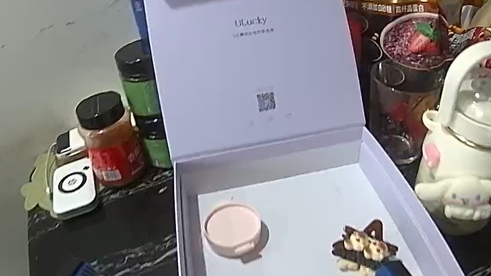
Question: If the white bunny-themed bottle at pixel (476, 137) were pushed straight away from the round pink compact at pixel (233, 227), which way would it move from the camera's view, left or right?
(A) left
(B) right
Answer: B

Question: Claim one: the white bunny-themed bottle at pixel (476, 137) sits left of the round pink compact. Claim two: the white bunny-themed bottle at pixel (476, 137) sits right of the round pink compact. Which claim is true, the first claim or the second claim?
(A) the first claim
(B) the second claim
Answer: B

